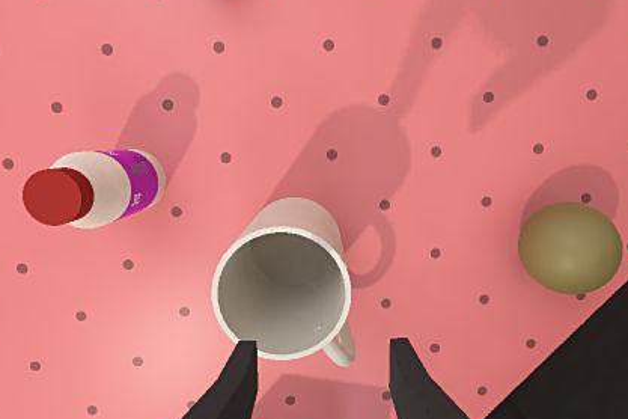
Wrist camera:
- The mug closer than 400 millimetres to the fingertips? Write 1 for yes and 0 for no.
- 1
- The ball closer than 100 millimetres to the fingertips? Write 1 for yes and 0 for no.
- 0
- The bottle closer than 200 millimetres to the fingertips? Write 1 for yes and 0 for no.
- 1
- The point at [65, 186] closer than 70 millimetres to the fingertips? Write 1 for yes and 0 for no.
- 0
